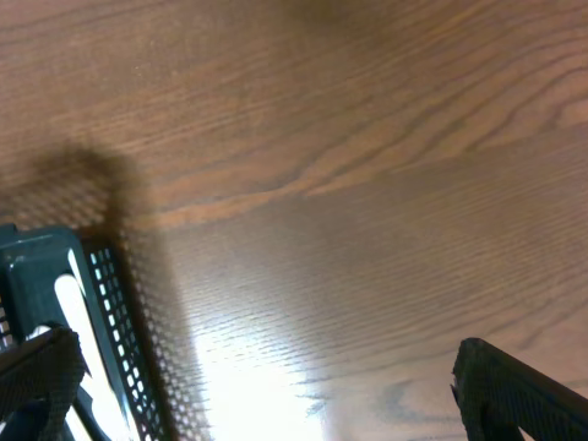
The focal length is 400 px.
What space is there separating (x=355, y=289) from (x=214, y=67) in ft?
0.748

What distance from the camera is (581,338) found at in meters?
0.364

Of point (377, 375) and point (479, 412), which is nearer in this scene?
point (479, 412)

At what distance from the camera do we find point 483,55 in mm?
346

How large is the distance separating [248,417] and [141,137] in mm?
267

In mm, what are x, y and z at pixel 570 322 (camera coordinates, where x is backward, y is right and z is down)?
(-362, 240, 89)

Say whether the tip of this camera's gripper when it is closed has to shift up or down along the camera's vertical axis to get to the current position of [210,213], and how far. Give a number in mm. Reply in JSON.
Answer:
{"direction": "up", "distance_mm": 40}

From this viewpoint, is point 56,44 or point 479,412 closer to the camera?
point 479,412

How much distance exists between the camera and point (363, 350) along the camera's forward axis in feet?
1.171

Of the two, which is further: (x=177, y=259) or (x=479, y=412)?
(x=177, y=259)

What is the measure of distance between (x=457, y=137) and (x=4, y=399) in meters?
0.356

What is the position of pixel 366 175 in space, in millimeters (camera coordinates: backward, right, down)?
(-348, 62, -39)

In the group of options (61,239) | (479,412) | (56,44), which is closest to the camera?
(479,412)

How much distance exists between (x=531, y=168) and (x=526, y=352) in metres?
0.160

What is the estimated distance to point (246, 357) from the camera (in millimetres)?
353

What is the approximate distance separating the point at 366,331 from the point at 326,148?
16.4 centimetres

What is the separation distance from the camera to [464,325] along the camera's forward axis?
35.9 cm

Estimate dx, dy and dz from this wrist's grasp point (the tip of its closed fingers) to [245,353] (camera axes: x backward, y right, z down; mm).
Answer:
(-258, -36, 84)

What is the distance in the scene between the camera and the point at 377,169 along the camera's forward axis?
13.71 inches

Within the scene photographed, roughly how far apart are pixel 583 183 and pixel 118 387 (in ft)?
1.337

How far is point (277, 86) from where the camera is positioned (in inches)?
13.41

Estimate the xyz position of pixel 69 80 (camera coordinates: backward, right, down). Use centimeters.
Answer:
(-33.3, -19.8, -12.3)

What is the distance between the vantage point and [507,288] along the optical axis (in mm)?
358

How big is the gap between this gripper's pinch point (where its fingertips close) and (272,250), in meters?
0.254

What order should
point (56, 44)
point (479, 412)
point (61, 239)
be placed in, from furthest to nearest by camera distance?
1. point (56, 44)
2. point (61, 239)
3. point (479, 412)

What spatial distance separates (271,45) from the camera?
0.339 meters

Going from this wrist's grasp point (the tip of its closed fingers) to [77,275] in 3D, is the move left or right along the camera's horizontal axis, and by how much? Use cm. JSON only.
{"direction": "left", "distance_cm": 14.1}
